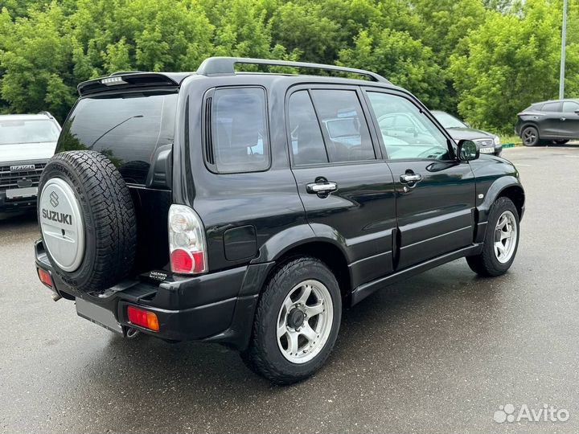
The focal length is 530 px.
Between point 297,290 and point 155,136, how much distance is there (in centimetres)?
123

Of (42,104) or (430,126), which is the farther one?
(42,104)

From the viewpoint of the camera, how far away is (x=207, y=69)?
302cm

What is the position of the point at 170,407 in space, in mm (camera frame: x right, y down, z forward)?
(-673, 1072, 2982)

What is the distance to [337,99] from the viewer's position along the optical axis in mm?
3584

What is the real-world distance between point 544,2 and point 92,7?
62.3 feet

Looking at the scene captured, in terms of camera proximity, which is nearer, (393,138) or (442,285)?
(393,138)

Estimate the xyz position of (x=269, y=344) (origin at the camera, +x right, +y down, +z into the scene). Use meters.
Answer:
(-0.11, 0.71, 2.96)

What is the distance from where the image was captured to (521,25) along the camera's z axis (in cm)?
2220

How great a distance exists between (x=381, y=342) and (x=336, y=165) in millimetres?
1286

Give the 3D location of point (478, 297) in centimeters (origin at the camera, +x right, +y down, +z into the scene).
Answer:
(160, 69, 449)

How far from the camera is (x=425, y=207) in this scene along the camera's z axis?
397 cm

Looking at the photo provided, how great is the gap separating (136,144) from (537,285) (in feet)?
12.1

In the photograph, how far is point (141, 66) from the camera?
782 inches

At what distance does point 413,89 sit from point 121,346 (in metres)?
29.2

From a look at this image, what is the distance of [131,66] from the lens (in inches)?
785

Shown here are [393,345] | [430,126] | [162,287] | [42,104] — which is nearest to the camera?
[162,287]

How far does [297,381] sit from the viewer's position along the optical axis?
3172 mm

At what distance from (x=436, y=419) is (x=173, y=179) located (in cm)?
185

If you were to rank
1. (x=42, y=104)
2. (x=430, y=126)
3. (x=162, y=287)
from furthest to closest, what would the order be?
(x=42, y=104)
(x=430, y=126)
(x=162, y=287)

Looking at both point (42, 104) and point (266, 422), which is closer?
point (266, 422)

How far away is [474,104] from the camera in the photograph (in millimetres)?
24375

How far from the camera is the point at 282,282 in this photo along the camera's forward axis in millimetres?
2984
